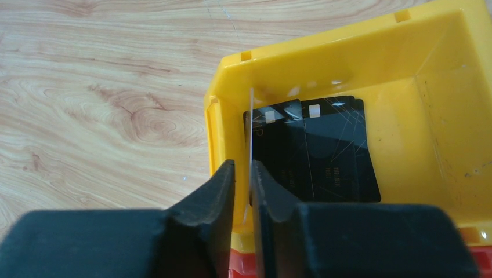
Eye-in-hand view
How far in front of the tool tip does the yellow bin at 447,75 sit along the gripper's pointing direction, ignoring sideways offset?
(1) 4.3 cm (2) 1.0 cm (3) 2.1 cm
1
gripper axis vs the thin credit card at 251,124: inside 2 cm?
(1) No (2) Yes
1
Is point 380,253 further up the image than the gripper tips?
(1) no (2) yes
1
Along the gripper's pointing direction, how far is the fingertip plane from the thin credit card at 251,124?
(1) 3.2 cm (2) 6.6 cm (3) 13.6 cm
2
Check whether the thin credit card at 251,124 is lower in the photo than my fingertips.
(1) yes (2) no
2
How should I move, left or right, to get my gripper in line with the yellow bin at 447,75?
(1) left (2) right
2
